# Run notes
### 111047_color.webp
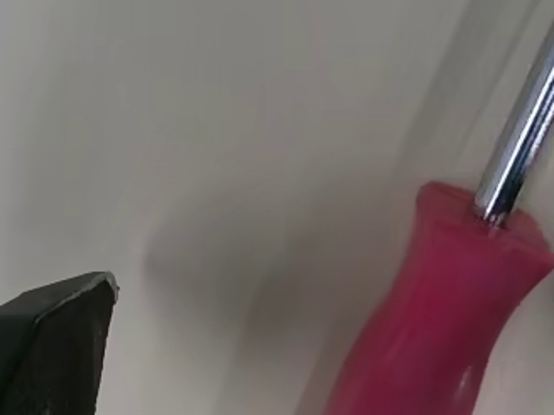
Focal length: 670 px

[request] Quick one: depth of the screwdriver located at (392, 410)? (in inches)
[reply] 3.7
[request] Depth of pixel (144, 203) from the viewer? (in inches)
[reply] 4.1
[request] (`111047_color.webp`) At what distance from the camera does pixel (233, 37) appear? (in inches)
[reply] 3.7
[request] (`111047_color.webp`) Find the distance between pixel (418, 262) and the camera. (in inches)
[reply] 3.5
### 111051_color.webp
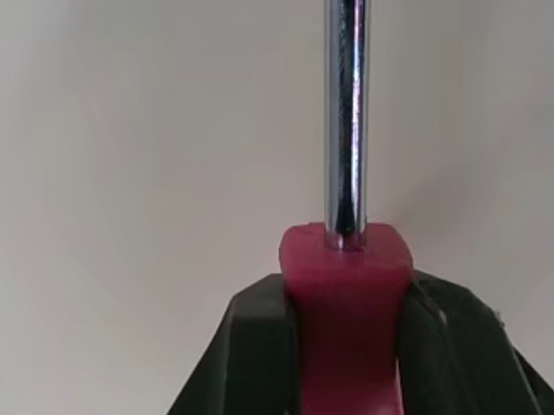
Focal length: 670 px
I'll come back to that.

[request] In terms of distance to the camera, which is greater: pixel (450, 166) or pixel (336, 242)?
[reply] pixel (450, 166)
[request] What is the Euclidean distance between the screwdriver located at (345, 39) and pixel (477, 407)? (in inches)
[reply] 1.8
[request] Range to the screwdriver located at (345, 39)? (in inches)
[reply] 3.2
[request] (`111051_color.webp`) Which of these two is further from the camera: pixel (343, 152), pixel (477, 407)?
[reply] pixel (343, 152)
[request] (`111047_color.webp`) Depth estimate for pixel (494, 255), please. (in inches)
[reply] 3.3
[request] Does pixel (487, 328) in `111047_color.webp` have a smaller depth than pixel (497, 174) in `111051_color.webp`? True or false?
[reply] true
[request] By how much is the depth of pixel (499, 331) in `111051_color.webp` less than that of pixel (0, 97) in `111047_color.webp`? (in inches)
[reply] 1.0
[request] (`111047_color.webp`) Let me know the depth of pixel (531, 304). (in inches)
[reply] 4.0
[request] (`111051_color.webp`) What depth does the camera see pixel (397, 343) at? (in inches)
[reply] 3.5
